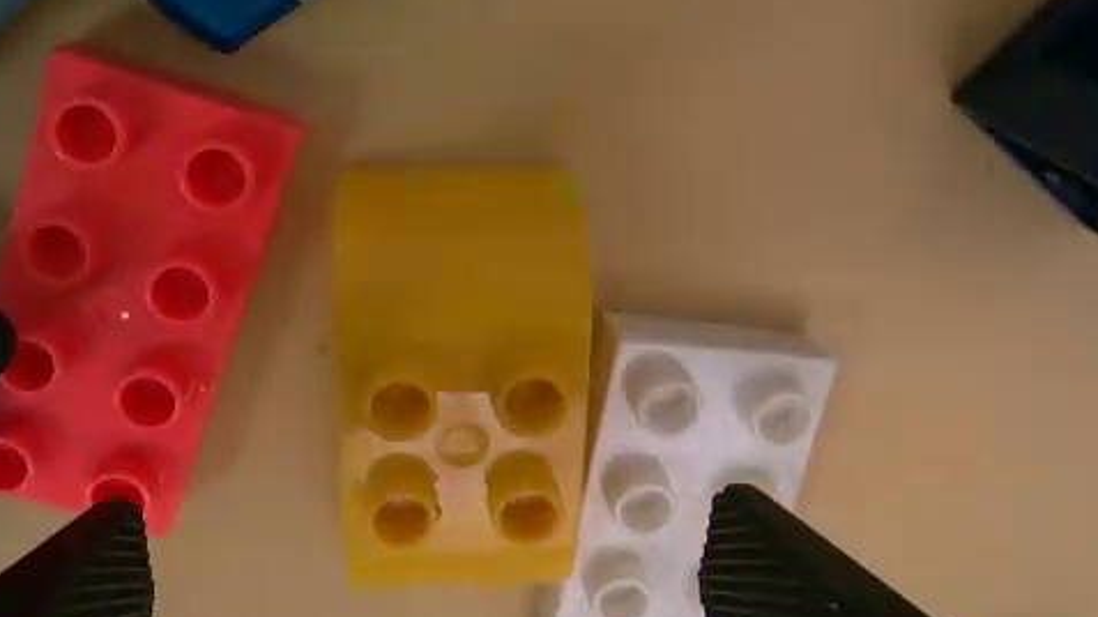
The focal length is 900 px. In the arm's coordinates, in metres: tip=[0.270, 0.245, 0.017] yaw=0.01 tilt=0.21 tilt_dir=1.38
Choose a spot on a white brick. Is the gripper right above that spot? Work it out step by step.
White brick: pixel (671, 507)
Going straight down, the gripper lands at: (421, 442)
Offset right in the image ≈ 0.037 m
Offset up in the image ≈ -0.016 m
Image right, in the arm's axes = (cos(yaw), sin(yaw)) = (cos(0.01), sin(0.01)) = (1.000, 0.010)
Image up, in the arm's axes = (-sin(yaw), cos(yaw)) = (-0.010, 1.000)
Move = offset right * image right + offset up * image up = 0.037 * (1.000, 0.010) + (-0.016) * (-0.010, 1.000) = (0.037, -0.016) m
Goal = tip + move = (0.270, 0.245) + (0.037, -0.016) = (0.307, 0.229) m
Length of the move = sqrt(0.037^2 + (-0.016)^2) = 0.040 m
Lined up (within 0.02 m)? 0.040 >= 0.02, so no
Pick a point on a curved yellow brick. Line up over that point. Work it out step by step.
Curved yellow brick: pixel (463, 369)
Going straight down, the gripper lands at: (421, 442)
Offset right in the image ≈ 0.006 m
Offset up in the image ≈ 0.010 m
Image right, in the arm's axes = (cos(yaw), sin(yaw)) = (cos(0.01), sin(0.01)) = (1.000, 0.010)
Image up, in the arm's axes = (-sin(yaw), cos(yaw)) = (-0.010, 1.000)
Move = offset right * image right + offset up * image up = 0.006 * (1.000, 0.010) + 0.010 * (-0.010, 1.000) = (0.006, 0.010) m
Goal = tip + move = (0.270, 0.245) + (0.006, 0.010) = (0.276, 0.255) m
Length of the move = sqrt(0.006^2 + 0.010^2) = 0.012 m
Lined up before moving (within 0.02 m)? 0.012 < 0.02, so yes
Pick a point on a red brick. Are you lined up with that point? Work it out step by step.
Red brick: pixel (130, 275)
Going straight down, the gripper lands at: (421, 442)
Offset right in the image ≈ -0.037 m
Offset up in the image ≈ 0.020 m
Image right, in the arm's axes = (cos(yaw), sin(yaw)) = (cos(0.01), sin(0.01)) = (1.000, 0.010)
Image up, in the arm's axes = (-sin(yaw), cos(yaw)) = (-0.010, 1.000)
Move = offset right * image right + offset up * image up = -0.037 * (1.000, 0.010) + 0.020 * (-0.010, 1.000) = (-0.037, 0.020) m
Goal = tip + move = (0.270, 0.245) + (-0.037, 0.020) = (0.233, 0.265) m
Length of the move = sqrt((-0.037)^2 + 0.020^2) = 0.042 m
Lined up (within 0.02 m)? 0.042 >= 0.02, so no
